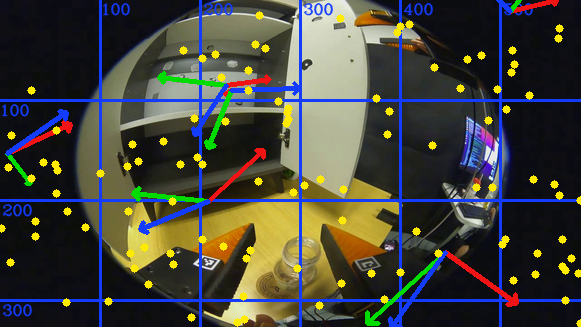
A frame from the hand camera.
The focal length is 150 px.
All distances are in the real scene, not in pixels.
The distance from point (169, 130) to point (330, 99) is 21.0 in.
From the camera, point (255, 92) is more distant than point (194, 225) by 9.2 in.
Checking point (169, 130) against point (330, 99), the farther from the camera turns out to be point (169, 130).
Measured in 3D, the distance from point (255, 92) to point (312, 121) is 15.8 in.
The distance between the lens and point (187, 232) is 11.3 in.
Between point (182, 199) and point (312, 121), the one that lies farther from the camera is point (182, 199).
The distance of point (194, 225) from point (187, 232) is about 1.5 in.
